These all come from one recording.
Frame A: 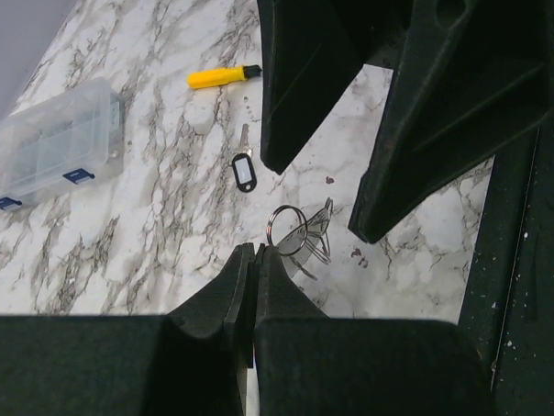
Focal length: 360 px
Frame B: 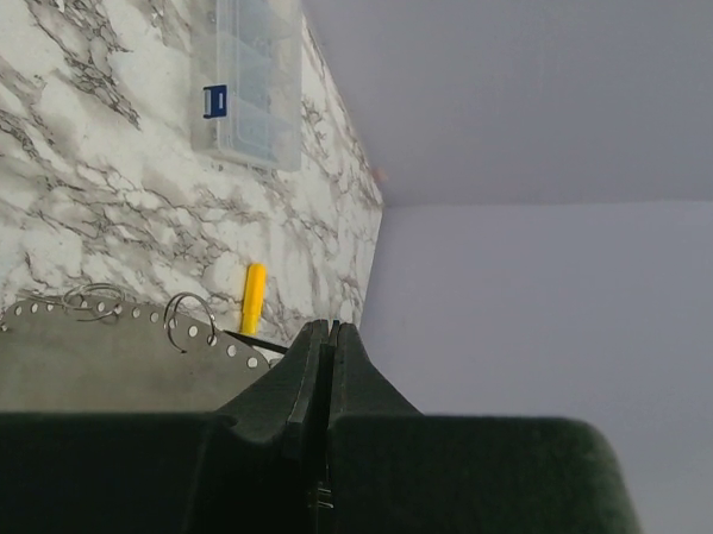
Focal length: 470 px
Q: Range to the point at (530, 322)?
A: approximately 31.0 inches
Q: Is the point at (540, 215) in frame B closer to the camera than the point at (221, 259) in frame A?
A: no
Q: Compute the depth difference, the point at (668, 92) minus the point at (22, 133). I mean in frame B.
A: approximately 13.6 inches
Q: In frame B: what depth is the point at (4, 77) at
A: approximately 10.6 inches
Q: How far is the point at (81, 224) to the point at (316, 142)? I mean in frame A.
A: approximately 12.1 inches
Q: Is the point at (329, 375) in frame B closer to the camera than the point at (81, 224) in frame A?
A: yes
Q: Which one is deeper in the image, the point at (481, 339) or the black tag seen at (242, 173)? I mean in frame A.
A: the black tag seen at (242, 173)
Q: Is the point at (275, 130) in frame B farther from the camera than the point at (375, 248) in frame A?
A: yes
